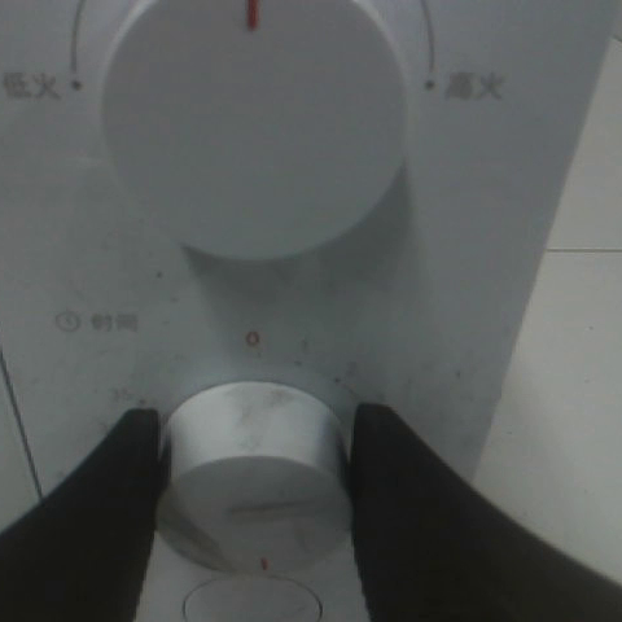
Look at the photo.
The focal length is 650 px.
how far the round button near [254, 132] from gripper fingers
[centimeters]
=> 6.6cm
